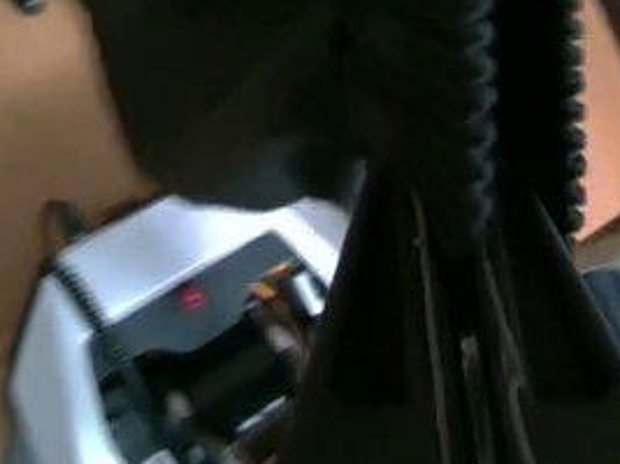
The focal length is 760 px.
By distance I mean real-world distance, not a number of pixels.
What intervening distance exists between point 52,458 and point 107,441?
62 mm

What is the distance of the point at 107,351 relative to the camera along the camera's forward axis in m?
0.92

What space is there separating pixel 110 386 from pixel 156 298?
11.7cm

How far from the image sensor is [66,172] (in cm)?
115.7

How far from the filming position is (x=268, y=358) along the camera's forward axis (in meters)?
1.05

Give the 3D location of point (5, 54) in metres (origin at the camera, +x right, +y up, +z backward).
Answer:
(-0.431, 0.256, -1.126)

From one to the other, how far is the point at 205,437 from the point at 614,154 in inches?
38.82

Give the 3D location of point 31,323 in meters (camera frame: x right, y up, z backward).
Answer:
(-0.311, -0.102, -0.896)

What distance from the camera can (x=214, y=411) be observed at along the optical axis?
3.316ft

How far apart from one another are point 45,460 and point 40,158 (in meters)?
0.45

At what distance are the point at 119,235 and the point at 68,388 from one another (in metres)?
0.18

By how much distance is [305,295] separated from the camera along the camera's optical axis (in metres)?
1.11

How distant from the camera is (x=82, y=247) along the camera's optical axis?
0.91m

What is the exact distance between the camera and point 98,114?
1173 millimetres

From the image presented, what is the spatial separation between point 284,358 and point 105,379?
23.5 cm

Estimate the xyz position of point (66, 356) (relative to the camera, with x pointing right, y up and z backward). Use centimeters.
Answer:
(-27.4, -14.0, -90.1)

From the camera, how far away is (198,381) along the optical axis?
3.308 ft

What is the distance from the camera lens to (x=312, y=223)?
100.5 cm
